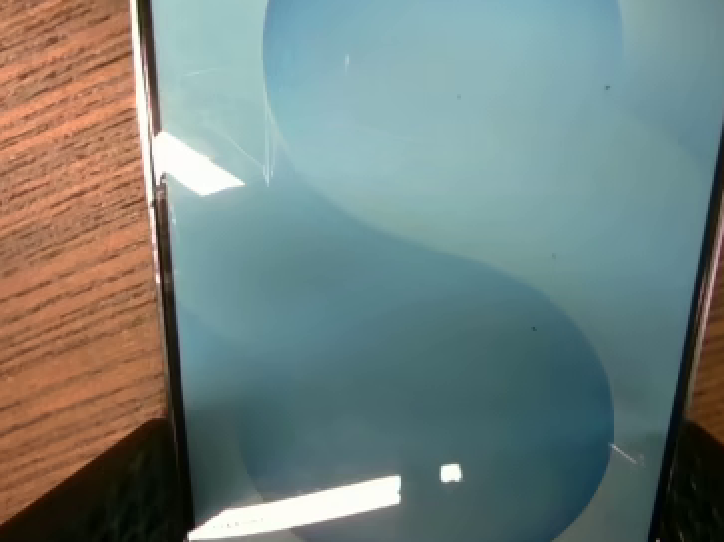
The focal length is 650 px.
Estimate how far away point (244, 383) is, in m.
0.086
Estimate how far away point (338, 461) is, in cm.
8.9
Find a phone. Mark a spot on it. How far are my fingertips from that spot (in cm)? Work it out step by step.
Where the fingertips would meet: pixel (417, 457), depth ≈ 9.5 cm
Phone: pixel (447, 40), depth ≈ 7.4 cm
Forward = object depth - fingertip depth = 7.4 - 9.5 = -2.1 cm
Right of the fingertips ≈ 0.4 cm
Down from the fingertips ≈ -5.5 cm
Straight-line distance = √(forward² + right² + down²) = √((-2.1)² + 0.4² + (-5.5)²) = 5.9 cm
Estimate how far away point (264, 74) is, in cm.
7.5
